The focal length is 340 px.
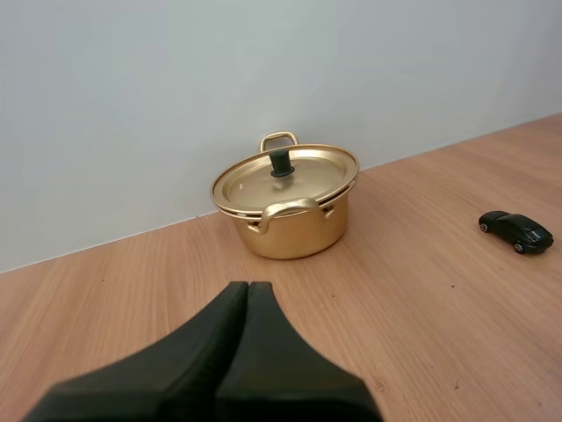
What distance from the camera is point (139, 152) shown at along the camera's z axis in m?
0.44

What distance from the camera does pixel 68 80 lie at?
384 mm

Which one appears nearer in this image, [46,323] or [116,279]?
[46,323]

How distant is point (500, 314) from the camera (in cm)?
26.4

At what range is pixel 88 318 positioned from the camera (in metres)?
0.35

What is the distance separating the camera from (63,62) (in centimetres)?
37.5

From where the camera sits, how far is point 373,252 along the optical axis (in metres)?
0.36

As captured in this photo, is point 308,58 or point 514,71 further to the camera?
point 514,71

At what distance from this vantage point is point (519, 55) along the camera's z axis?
1.705 ft

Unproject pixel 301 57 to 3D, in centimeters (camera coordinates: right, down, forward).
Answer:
(1.8, -19.7, 43.9)

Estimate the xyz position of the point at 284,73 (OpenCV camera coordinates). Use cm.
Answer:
(-0.4, -17.7, 44.2)

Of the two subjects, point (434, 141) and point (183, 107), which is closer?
point (183, 107)

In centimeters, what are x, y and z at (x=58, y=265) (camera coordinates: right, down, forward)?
(-30.9, 7.4, 45.6)

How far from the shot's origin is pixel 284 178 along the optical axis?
0.38 meters

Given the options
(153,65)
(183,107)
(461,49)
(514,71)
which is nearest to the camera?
(153,65)

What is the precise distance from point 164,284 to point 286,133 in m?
0.25

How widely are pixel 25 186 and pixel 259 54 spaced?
0.34 m

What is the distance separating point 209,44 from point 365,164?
0.28m

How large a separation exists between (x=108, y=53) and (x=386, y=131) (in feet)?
1.26

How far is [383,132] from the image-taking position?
51.9cm

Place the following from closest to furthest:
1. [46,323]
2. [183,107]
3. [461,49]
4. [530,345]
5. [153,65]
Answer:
1. [530,345]
2. [46,323]
3. [153,65]
4. [183,107]
5. [461,49]

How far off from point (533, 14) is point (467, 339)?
505 millimetres

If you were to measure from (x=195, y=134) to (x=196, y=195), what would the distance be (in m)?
0.09
